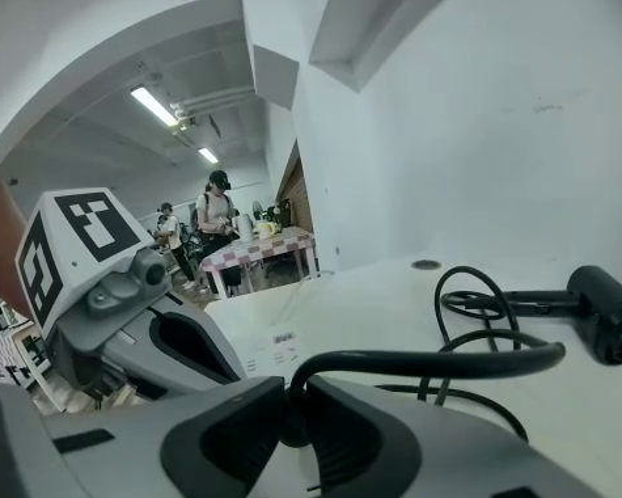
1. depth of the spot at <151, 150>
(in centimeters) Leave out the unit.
380.1
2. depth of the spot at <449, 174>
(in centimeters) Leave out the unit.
40.7
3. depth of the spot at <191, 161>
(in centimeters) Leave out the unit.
446.7
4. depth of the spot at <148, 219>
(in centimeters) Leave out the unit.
406.9
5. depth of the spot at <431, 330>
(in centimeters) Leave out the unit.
21.6
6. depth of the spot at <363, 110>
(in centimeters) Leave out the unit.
68.7
